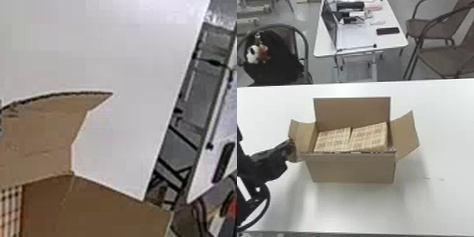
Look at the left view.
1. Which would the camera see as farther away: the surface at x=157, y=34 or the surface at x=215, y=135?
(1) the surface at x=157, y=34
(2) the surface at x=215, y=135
(2) the surface at x=215, y=135
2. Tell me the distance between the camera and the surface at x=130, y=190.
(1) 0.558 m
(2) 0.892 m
(1) 0.558 m
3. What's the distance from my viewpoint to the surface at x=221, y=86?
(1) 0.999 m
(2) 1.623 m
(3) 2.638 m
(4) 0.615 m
(1) 0.999 m
